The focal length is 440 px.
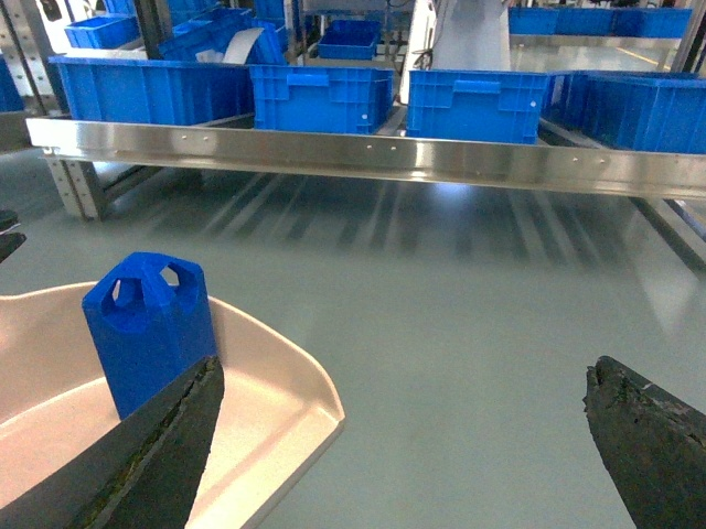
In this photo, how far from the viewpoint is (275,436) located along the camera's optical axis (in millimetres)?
225

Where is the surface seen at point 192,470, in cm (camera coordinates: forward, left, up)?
(8.7, 3.2, -3.9)

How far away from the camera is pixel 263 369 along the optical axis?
252 mm

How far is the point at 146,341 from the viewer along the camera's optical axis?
0.205 meters

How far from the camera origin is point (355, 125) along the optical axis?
3.743ft

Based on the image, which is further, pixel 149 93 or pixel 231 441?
pixel 149 93

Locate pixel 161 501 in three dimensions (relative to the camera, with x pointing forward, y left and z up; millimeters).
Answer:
(76, 34, -39)

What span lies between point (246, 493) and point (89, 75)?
51.10 inches

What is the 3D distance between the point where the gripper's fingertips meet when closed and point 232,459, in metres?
0.151

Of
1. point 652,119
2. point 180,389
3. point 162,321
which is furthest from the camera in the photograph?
point 652,119

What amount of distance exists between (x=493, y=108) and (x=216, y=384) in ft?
3.660

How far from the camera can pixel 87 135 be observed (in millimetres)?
1126

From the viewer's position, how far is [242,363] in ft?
0.848

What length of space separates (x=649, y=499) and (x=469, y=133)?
1.109 m

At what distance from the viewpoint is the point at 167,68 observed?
3.581 ft

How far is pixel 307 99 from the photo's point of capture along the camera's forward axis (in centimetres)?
112.4

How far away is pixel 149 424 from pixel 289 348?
16.8 cm

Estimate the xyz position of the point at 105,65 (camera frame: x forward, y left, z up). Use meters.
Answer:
(1.147, 0.656, 0.544)

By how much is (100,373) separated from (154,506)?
22.8cm

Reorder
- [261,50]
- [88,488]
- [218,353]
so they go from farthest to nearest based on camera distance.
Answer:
[261,50], [218,353], [88,488]

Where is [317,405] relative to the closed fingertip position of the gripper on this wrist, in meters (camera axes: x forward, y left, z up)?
(0.138, 0.031, -0.048)

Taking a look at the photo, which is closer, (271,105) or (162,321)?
(162,321)

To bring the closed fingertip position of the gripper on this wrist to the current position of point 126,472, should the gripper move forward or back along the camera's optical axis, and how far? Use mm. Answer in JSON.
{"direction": "back", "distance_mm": 34}

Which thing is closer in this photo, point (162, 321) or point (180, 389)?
point (180, 389)

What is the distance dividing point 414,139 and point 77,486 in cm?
105.4

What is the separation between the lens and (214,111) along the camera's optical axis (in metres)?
1.271

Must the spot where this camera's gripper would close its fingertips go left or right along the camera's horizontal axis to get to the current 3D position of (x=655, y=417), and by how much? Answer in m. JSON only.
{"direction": "right", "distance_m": 0.044}
